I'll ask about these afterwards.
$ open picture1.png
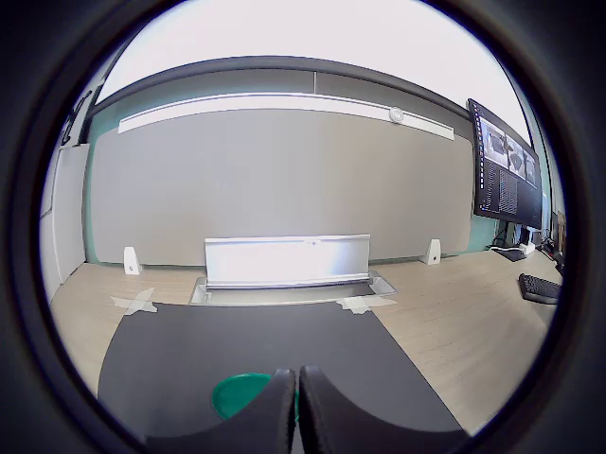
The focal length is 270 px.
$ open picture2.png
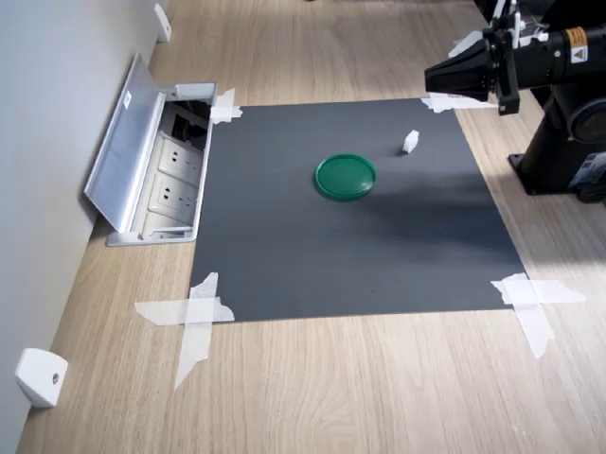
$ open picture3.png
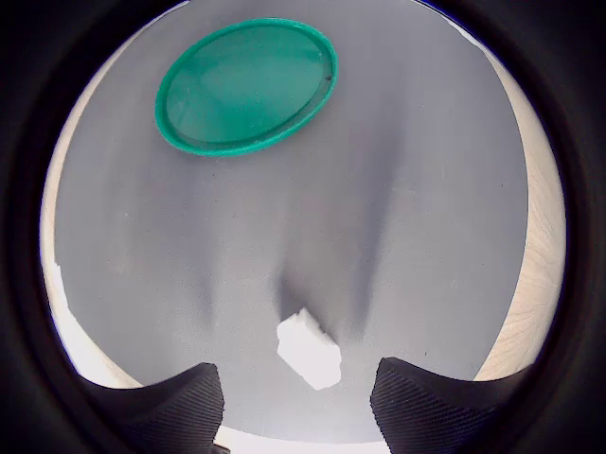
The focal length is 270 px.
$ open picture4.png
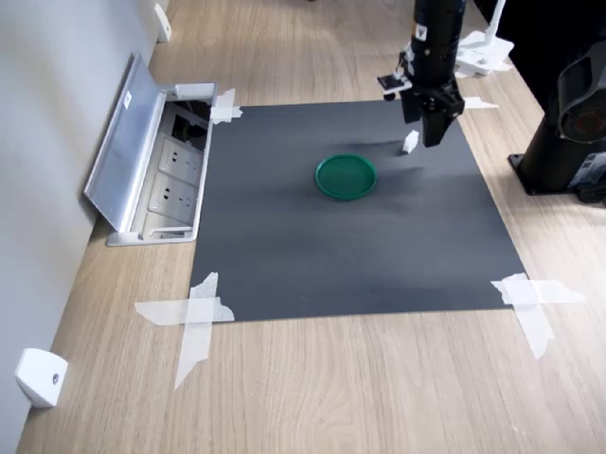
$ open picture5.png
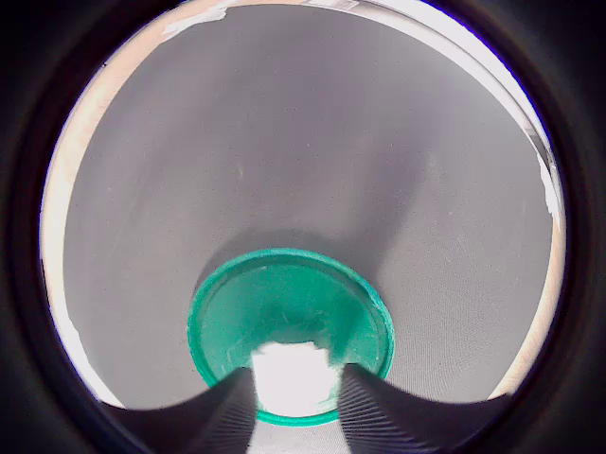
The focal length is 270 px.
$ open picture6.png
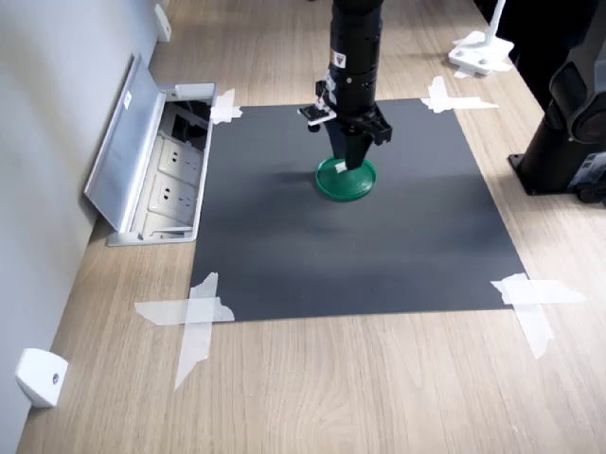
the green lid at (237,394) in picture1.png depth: 20.1 cm.
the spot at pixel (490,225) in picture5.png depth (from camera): 9.7 cm.
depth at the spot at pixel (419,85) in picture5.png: 10.0 cm.
